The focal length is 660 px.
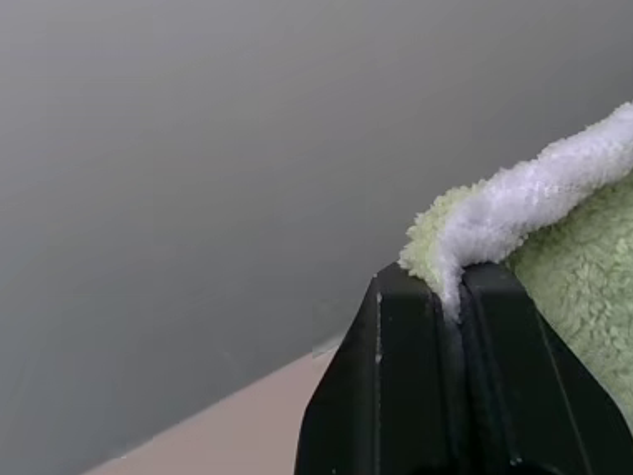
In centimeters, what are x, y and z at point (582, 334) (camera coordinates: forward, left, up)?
(9.0, -3.7, -1.4)

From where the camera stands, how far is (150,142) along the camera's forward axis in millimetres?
602

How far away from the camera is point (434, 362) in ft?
0.23

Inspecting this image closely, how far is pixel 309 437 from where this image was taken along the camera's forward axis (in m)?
0.07

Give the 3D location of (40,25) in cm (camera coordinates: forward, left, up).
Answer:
(54.6, 22.3, 17.3)

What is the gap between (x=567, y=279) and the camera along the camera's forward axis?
0.09m

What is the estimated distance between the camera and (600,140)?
83mm

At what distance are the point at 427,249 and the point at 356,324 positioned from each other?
0.047 feet

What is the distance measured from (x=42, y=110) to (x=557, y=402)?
1.904 feet

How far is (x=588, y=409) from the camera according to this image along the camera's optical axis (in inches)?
2.56

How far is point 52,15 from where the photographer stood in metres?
0.55

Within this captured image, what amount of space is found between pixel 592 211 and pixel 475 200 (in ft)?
0.07

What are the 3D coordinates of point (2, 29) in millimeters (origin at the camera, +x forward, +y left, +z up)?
(541, 251, 168)

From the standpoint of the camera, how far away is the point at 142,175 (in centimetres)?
61.3

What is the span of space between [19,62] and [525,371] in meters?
0.57

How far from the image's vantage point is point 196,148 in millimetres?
615

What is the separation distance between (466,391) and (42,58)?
0.56 metres
